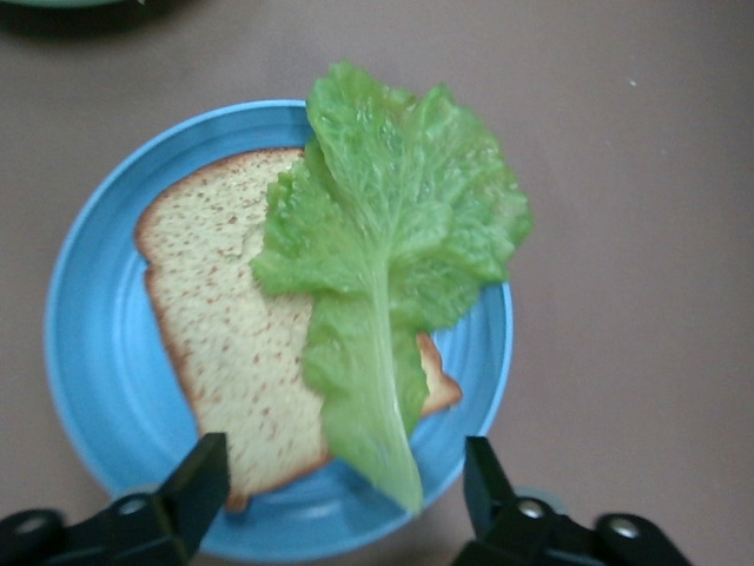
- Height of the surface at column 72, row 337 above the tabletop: 25 mm.
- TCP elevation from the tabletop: 62 mm.
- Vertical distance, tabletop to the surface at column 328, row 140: 56 mm.
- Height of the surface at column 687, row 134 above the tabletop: 0 mm.
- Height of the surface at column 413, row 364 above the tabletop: 39 mm.
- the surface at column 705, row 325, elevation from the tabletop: 0 mm.
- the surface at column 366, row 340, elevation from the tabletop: 48 mm.
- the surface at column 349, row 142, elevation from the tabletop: 54 mm.
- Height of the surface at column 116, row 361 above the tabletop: 16 mm.
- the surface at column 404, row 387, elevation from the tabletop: 42 mm.
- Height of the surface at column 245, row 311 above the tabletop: 29 mm.
